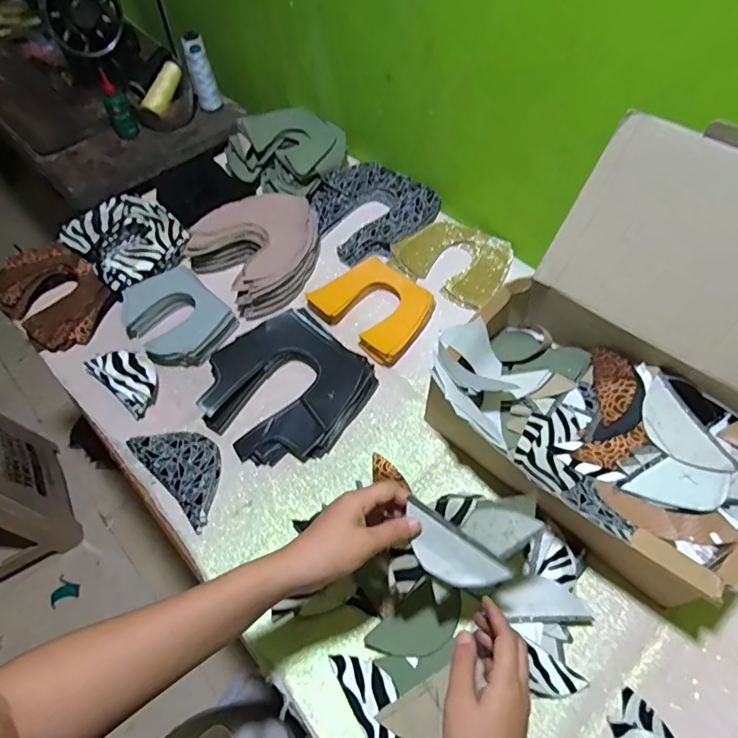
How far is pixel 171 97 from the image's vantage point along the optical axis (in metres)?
0.94

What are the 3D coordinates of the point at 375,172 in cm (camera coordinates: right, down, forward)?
(1.1, -32.4, 82.4)

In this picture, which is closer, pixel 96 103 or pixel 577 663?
pixel 577 663

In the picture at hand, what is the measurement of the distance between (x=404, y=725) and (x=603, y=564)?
24.6 cm

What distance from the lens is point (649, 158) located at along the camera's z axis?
0.49 m

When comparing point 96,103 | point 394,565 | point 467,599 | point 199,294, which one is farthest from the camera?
point 96,103

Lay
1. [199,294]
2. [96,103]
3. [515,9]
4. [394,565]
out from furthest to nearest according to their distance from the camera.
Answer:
[96,103]
[199,294]
[515,9]
[394,565]

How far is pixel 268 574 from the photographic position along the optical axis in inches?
14.45

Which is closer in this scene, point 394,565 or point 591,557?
point 394,565

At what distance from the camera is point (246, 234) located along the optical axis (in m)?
0.74

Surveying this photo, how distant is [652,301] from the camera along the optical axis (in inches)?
20.93

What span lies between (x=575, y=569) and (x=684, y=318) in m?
0.28

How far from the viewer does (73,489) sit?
130.4 cm

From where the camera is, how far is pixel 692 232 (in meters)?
0.50

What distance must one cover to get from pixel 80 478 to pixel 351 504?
1.19m

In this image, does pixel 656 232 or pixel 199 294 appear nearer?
pixel 656 232

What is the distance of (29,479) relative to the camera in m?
1.16

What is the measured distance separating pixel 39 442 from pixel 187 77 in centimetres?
99.3

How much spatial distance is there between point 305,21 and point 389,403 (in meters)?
0.62

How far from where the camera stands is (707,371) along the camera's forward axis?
1.663 ft

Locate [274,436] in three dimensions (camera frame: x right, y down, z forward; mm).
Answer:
(-112, 80, 593)

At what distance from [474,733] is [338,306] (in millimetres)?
507

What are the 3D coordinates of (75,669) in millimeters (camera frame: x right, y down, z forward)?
(-185, 190, 314)
